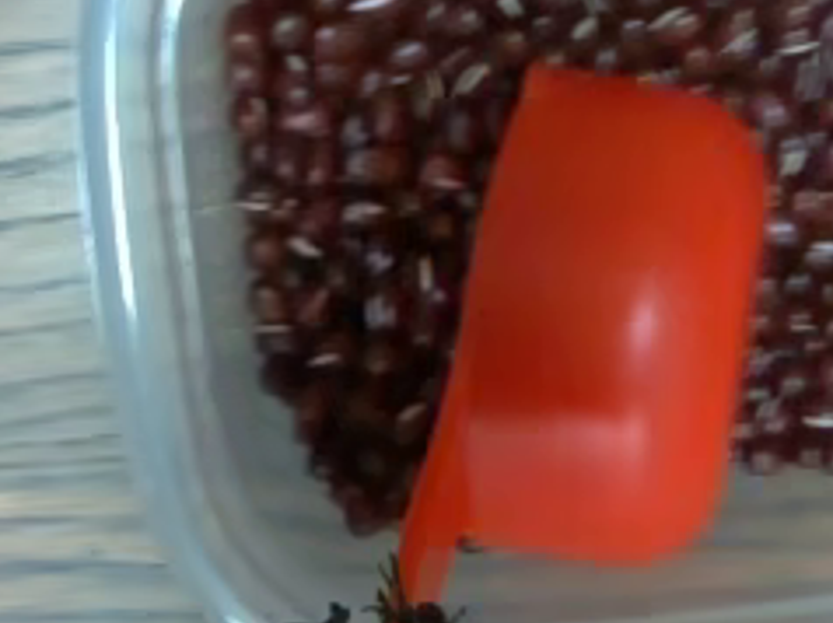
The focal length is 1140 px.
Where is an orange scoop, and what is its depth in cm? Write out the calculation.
Position in the image: (579, 453)
Edge pixels: (551, 553), (666, 88)
Size in the image = sqrt((666 - 551)^2 + (553 - 88)^2) = 479 px
Actual size ≈ 5.8 cm
Depth = focal length * actual size / size in the image = 1140 * 5.8 / 479 = 13.8 cm
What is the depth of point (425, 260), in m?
0.162
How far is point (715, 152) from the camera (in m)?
0.136
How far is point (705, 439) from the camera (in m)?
0.133
